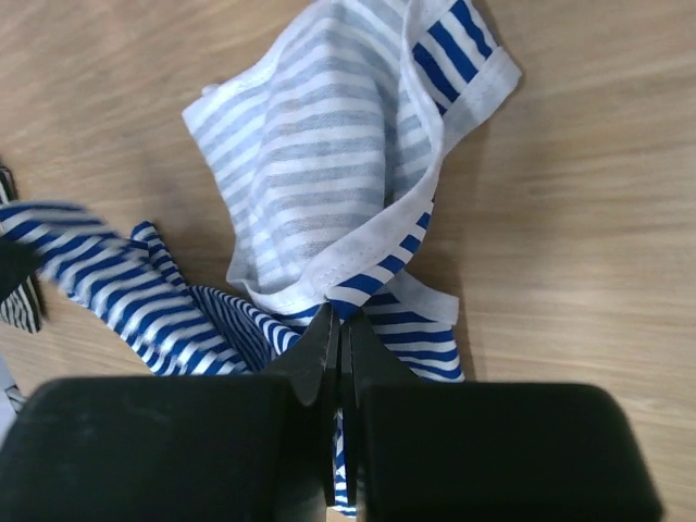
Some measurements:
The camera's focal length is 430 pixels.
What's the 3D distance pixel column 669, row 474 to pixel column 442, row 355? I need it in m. Best guess: 0.102 meters.
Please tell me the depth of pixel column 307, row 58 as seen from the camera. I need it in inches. Somewhere near 6.4 inches.
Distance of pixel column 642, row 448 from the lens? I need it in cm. Roughly 17.4 centimeters.
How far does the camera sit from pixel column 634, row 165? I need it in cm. 14.1 centimeters, roughly.
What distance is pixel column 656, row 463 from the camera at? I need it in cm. Somewhere near 17.5 centimeters.
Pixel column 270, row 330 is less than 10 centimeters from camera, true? no
